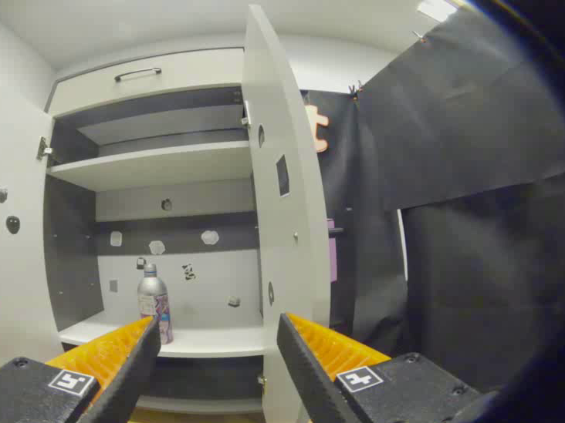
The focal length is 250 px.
- Can you tell how far the point at (165,347) is from the camera?
[a] 199 mm
[b] 630 mm
[c] 354 mm
- [c]
- Please determine whether the point at (38,240) is closer to the camera than the point at (395,283).
[a] No
[b] Yes
- [b]
- What's the additional depth of the point at (359,209) compared with the point at (117,182)?
[a] 441 mm
[b] 94 mm
[c] 203 mm
[d] 43 mm
- [a]
- Need depth of the point at (396,280) from the camera.
[a] 925 mm
[b] 625 mm
- [a]
- What distance separates the point at (316,179) from the camera?
[a] 62 mm
[b] 181 mm
[c] 106 mm
[d] 311 mm
- [b]
- Not the pixel distance, the real one: how far is the point at (38,240) from the point at (117,182)?
[a] 269 mm
[b] 132 mm
[c] 384 mm
[d] 188 mm
- [a]
